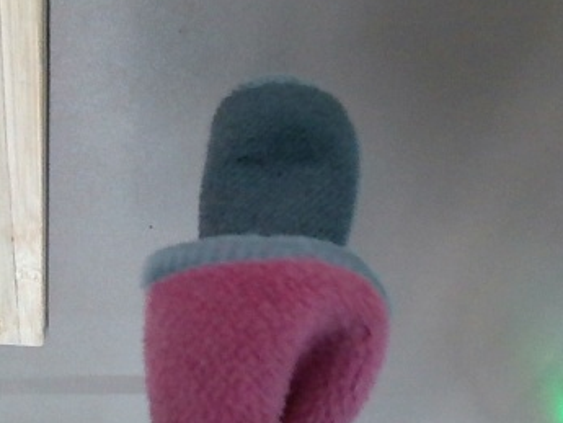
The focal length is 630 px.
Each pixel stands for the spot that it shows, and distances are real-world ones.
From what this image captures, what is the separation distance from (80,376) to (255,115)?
518 mm

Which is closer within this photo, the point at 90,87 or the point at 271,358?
the point at 271,358

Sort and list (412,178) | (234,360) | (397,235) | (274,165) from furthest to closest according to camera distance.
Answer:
1. (397,235)
2. (412,178)
3. (274,165)
4. (234,360)

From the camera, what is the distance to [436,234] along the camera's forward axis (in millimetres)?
475

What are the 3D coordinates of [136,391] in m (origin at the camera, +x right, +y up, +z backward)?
(-0.144, -0.178, -0.628)

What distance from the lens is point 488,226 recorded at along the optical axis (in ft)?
1.552

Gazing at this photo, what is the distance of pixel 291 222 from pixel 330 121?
27 mm

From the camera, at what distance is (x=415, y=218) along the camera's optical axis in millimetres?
459

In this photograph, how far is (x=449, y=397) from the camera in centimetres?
68.8

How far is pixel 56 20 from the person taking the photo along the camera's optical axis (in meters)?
0.326

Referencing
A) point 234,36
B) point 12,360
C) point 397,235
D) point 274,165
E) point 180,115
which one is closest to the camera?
point 274,165

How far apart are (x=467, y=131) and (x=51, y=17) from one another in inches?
9.99

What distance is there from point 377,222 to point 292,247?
13.83 inches

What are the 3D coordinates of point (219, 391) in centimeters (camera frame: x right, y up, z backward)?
(-1.0, -2.9, -10.1)

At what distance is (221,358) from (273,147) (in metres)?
0.055

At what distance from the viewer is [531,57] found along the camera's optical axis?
14.26 inches

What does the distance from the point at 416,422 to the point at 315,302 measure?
677 mm

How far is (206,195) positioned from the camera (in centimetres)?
14.5

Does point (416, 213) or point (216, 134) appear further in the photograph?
point (416, 213)

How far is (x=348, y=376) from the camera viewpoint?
0.118 meters

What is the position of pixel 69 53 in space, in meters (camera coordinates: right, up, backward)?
(-0.114, 0.085, -0.341)

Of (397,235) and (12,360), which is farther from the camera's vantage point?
(12,360)

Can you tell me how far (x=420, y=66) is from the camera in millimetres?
361
